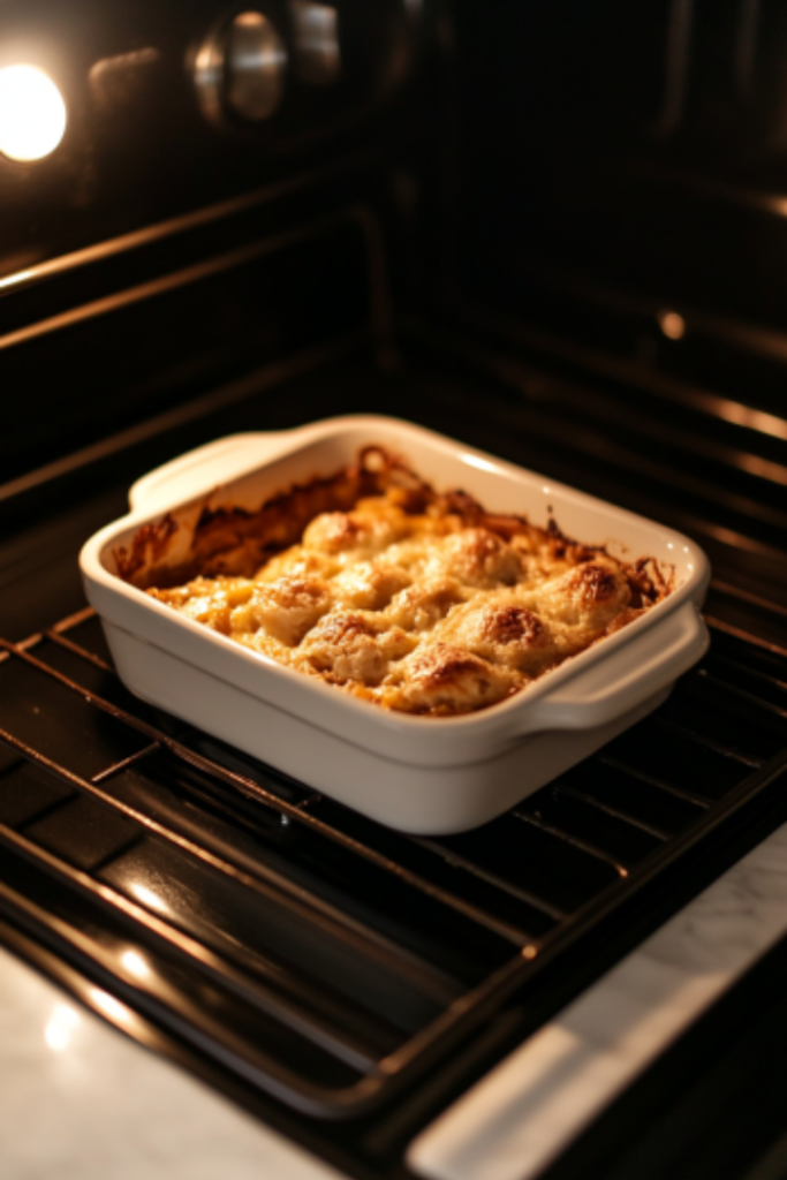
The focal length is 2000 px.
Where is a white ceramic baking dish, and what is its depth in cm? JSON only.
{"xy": [358, 728], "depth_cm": 75.1}
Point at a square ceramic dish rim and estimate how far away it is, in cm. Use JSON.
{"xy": [322, 694], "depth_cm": 75.9}
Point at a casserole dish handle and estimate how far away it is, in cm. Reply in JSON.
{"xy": [625, 675], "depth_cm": 78.0}
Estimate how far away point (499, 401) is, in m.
1.122
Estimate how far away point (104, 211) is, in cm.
95.1
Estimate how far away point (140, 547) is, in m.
0.877
